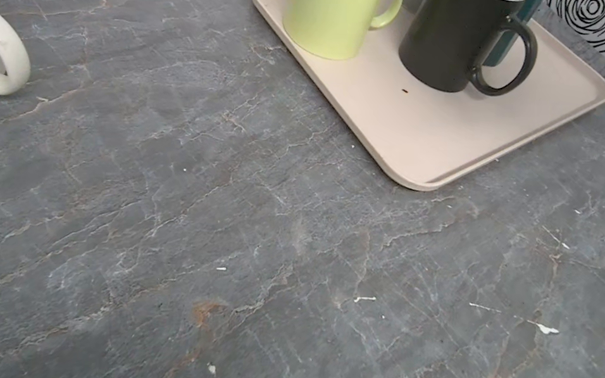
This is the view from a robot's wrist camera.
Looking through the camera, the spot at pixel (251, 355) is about 23.4 cm away.
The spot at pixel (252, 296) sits 25.3 cm from the camera.
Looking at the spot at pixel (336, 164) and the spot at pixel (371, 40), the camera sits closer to the spot at pixel (336, 164).
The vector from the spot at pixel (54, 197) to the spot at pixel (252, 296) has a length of 12.9 cm.
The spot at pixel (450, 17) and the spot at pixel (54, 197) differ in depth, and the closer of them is the spot at pixel (54, 197).
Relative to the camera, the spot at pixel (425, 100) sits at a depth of 40.9 cm.
